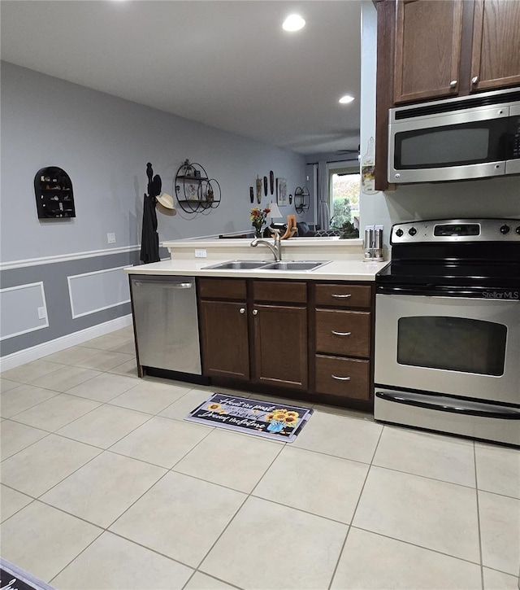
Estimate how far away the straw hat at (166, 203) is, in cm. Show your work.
Endpoints: (166, 193), (166, 215)
Physical size: about 25.4 cm
Size in pixels = 215 - 193 = 22 px
Focal length: about 390 px
Depth = focal length * physical size / size in pixels = 390 * 25.4 / 22 = 450.3 cm
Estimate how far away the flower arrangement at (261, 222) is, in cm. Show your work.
Endpoints: (266, 207), (256, 237)
Physical size: about 28.6 cm
Size in pixels = sqrt((266 - 256)^2 + (237 - 207)^2) = 32 px
Depth = focal length * physical size / size in pixels = 390 * 28.6 / 32 = 348.6 cm
